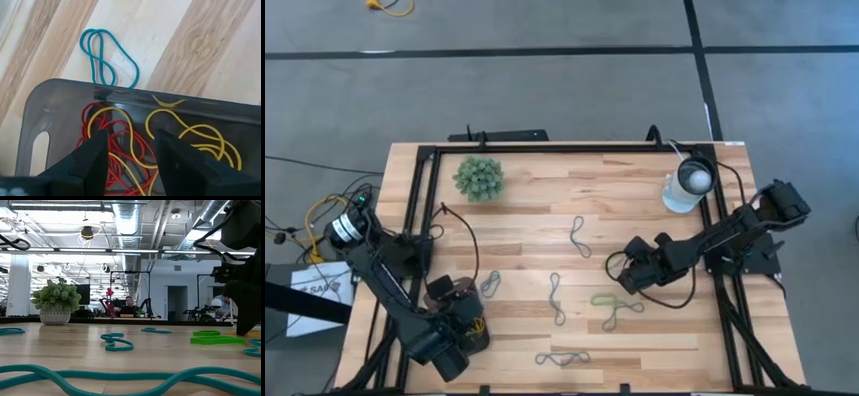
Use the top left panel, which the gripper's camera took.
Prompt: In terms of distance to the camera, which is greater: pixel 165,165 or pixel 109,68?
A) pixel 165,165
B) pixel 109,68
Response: B

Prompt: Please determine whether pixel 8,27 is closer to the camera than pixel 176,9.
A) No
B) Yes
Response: A

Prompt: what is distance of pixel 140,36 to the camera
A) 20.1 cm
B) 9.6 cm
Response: A

